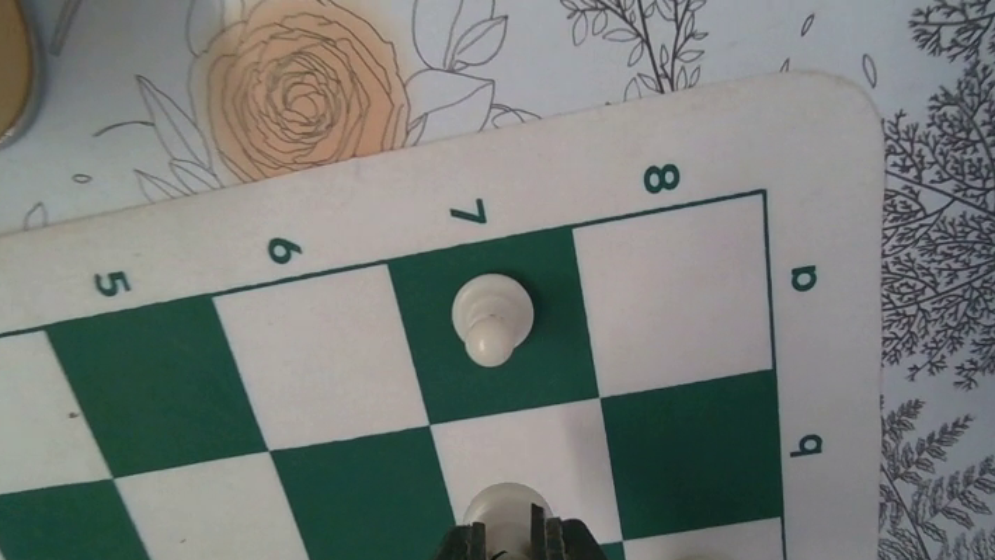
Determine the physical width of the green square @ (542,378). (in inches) 1.4 inches
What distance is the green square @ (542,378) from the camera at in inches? 5.0 inches
